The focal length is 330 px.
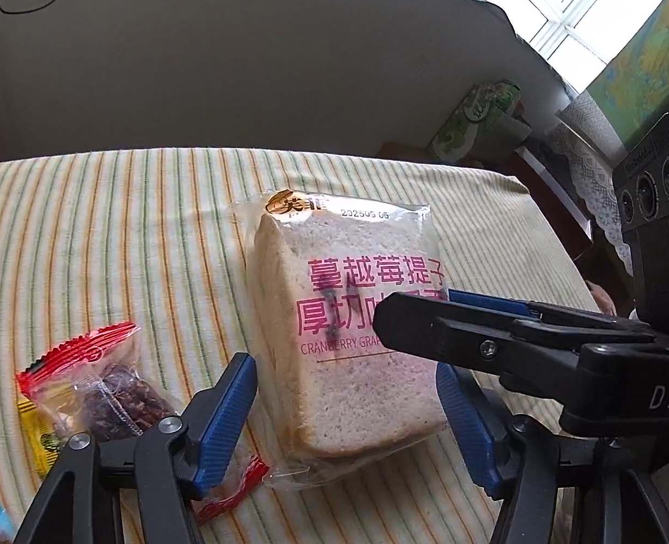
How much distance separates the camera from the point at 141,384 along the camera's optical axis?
87 millimetres

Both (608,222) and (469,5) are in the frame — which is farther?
(608,222)

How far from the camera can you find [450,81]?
26.24 inches

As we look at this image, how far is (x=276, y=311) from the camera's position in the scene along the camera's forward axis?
0.119 meters

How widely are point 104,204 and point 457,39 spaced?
73.1 cm

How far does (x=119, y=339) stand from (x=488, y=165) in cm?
88.4

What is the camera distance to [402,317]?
0.327 feet

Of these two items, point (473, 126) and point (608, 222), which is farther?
point (608, 222)

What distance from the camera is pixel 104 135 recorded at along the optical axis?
18.08 inches

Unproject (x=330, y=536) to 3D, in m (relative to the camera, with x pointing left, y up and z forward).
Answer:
(0.003, -0.105, 0.102)

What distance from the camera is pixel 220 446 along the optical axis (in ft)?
0.261

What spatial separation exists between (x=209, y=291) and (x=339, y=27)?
0.552 meters

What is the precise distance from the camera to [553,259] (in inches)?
12.15

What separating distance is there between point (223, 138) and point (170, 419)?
62.6 centimetres

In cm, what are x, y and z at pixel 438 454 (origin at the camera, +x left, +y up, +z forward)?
(-5.1, -9.0, 14.1)

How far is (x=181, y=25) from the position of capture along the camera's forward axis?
0.365 metres

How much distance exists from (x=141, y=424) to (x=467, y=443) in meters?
0.094

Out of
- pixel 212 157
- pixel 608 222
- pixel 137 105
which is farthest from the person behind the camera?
pixel 608 222

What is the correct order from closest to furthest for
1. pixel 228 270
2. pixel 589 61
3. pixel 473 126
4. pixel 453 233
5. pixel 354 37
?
pixel 228 270, pixel 453 233, pixel 354 37, pixel 473 126, pixel 589 61

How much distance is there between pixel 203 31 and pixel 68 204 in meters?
0.437

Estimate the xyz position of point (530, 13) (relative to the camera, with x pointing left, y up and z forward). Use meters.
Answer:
(-1.079, 1.451, 1.191)

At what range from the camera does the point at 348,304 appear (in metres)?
0.122

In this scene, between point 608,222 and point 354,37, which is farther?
point 608,222
